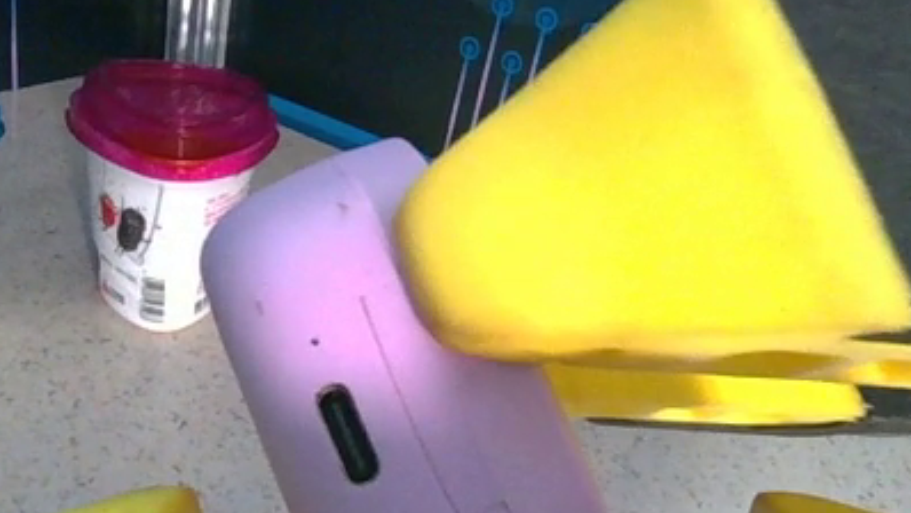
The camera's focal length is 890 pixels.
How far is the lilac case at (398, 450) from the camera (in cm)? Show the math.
Real span ~ 2.8 cm
Edges: (284, 497), (547, 390)
Span in the image = sqrt((547 - 284)**2 + (497 - 390)**2) = 284 px
Distance = focal length * real span / span in the image = 890 * 2.8 / 284 = 8.8 cm
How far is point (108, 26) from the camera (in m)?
0.719
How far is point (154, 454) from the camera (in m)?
0.359
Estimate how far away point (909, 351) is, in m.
0.066
